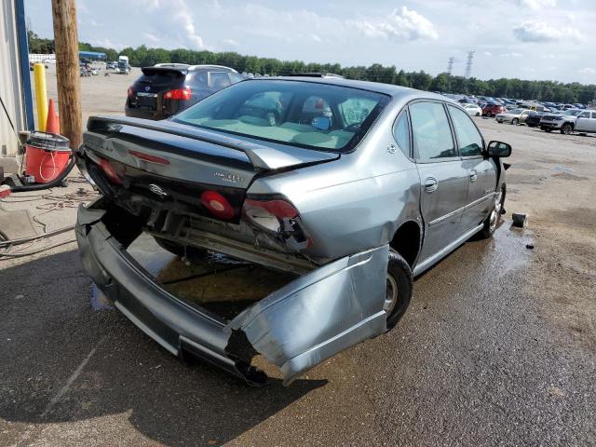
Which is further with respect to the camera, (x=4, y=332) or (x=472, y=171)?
(x=472, y=171)

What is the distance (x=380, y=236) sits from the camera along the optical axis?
275 centimetres

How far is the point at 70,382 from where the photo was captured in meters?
2.58

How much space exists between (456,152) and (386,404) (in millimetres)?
2374

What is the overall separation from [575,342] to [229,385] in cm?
262

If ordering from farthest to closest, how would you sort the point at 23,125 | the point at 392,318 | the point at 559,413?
1. the point at 23,125
2. the point at 392,318
3. the point at 559,413

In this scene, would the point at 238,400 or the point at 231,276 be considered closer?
the point at 238,400

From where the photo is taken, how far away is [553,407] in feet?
8.95

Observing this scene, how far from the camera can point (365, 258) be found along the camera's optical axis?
258 centimetres

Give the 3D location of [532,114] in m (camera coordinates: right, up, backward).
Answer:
(16.73, 7.82, -33.72)

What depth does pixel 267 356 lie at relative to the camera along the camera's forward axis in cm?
212

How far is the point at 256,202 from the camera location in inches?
87.9

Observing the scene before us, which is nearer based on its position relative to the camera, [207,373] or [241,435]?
[241,435]

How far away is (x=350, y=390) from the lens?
2730 mm

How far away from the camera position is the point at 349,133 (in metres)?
3.02

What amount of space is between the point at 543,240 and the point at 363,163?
432cm

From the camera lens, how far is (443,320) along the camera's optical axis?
368 cm

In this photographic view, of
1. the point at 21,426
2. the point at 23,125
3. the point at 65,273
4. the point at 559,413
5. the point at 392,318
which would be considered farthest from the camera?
the point at 23,125

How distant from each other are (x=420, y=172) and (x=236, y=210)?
5.12 feet

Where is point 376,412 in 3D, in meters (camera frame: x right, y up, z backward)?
(0.43, -1.02, -2.56)

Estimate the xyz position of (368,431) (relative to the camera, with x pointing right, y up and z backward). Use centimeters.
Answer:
(36, -106, -241)

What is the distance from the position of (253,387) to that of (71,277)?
2044mm

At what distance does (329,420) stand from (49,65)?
6955cm
